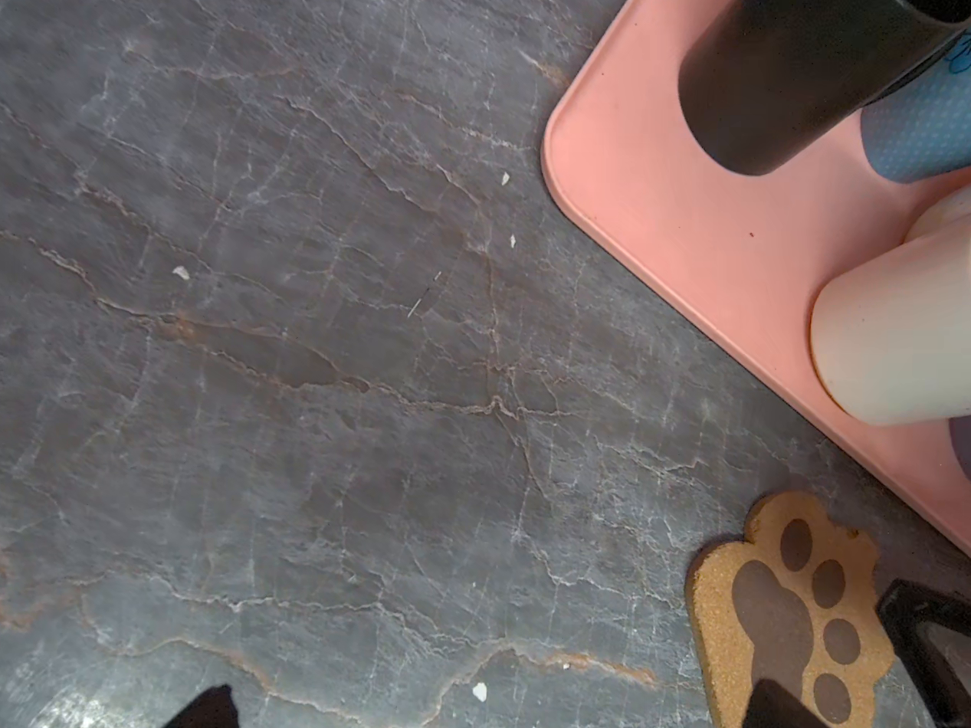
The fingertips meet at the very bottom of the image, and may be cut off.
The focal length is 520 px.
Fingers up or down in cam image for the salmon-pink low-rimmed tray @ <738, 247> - Up
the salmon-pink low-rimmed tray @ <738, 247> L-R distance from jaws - Right by 13.8 cm
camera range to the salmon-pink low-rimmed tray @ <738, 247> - 28.2 cm
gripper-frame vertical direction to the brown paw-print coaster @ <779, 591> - Down
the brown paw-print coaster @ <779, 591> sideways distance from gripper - Right by 14.4 cm
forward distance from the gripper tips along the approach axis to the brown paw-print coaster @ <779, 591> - 12.8 cm
